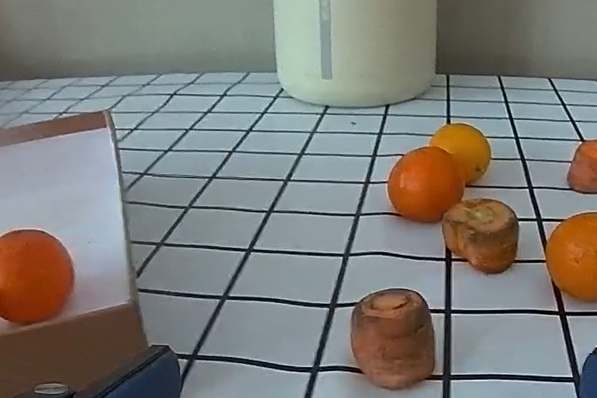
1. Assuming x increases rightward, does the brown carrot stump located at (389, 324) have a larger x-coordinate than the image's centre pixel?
Yes.
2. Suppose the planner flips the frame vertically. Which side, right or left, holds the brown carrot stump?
Right.
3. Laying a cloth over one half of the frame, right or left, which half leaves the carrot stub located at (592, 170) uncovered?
Left.
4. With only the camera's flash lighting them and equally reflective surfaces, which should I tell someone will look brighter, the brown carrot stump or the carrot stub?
The brown carrot stump.
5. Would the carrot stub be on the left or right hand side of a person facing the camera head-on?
Left.
